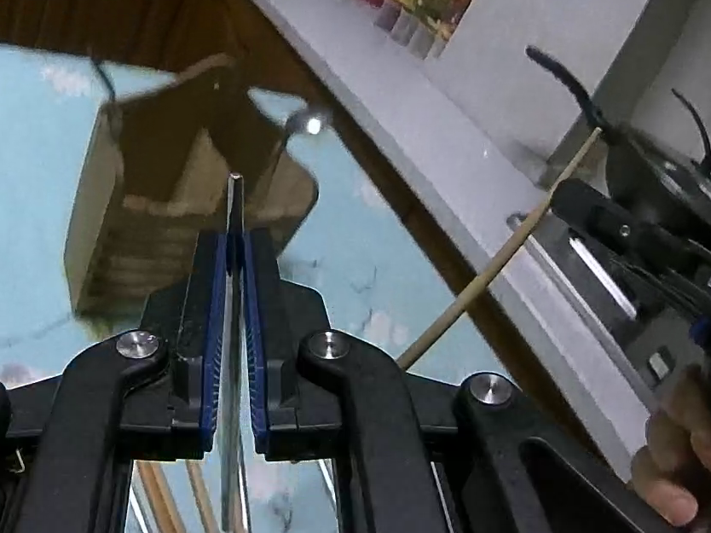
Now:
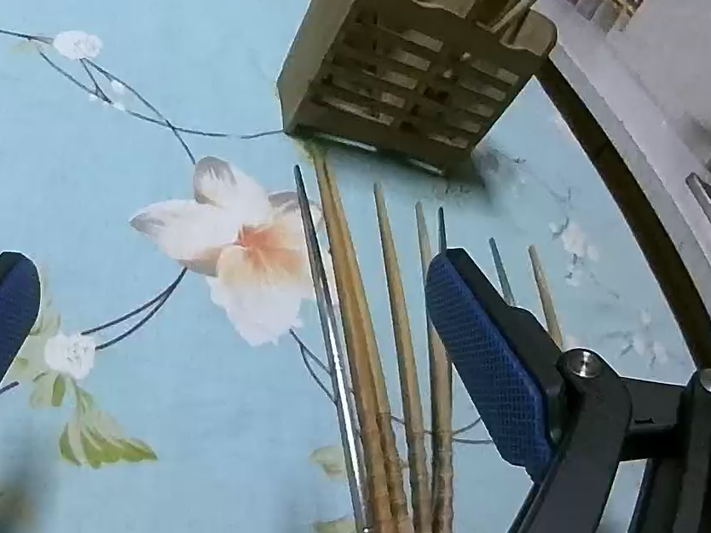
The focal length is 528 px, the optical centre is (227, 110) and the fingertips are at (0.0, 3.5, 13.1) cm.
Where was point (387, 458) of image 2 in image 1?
out of view
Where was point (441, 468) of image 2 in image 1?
out of view
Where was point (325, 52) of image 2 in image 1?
[90, 254]
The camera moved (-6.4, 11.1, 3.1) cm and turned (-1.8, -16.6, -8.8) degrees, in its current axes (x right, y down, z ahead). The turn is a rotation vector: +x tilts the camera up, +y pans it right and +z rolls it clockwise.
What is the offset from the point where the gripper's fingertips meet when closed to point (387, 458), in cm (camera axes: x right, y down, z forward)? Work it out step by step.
In image 1: out of view, so can't triangulate
Estimated depth ≈ 18.3 cm
Right of the camera ≈ 6.9 cm
Down from the camera ≈ 15.0 cm
From the fingertips = (right, down, depth) − fingertips = (6.9, 15.0, 18.3) − (0.0, 3.5, 13.1) = (6.9, 11.5, 5.2) cm
If I closed now, would that point be between the fingertips? no
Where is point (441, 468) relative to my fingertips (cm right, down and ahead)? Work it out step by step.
In image 1: out of view, so can't triangulate
Estimated depth ≈ 18.4 cm
Right of the camera ≈ 9.7 cm
Down from the camera ≈ 16.3 cm
From the fingertips = (right, down, depth) − fingertips = (9.7, 16.3, 18.4) − (0.0, 3.5, 13.1) = (9.7, 12.8, 5.3) cm
If I closed now, would that point be between the fingertips? no
